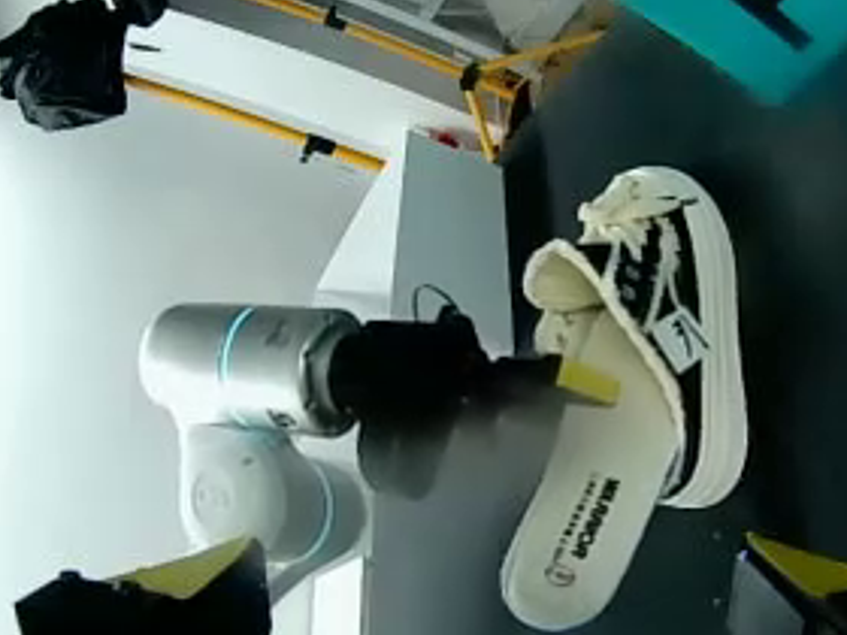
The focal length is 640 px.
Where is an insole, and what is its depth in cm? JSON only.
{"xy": [603, 482], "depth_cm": 35.3}
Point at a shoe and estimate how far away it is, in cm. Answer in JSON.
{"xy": [651, 258], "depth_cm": 40.3}
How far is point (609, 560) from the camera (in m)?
0.33
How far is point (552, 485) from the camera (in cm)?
36.1
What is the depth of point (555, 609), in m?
0.32
